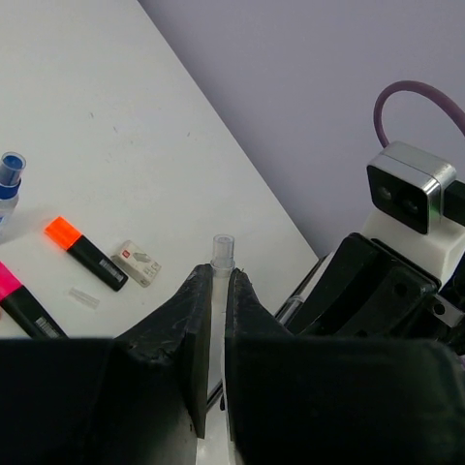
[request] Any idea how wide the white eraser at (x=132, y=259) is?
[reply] 1.3 inches
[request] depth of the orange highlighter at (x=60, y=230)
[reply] 16.4 inches
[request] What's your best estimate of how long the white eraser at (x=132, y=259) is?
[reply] 2.1 inches
